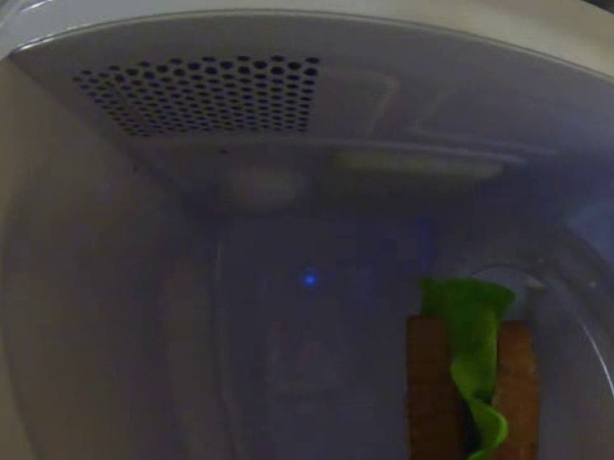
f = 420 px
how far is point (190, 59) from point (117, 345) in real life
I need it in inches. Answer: 5.9 in
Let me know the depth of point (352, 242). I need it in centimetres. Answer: 30.1 cm
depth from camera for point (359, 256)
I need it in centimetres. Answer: 30.1 cm
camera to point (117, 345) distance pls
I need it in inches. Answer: 6.7 in
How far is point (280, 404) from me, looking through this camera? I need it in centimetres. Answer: 30.2 cm
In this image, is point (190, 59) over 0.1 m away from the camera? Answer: no
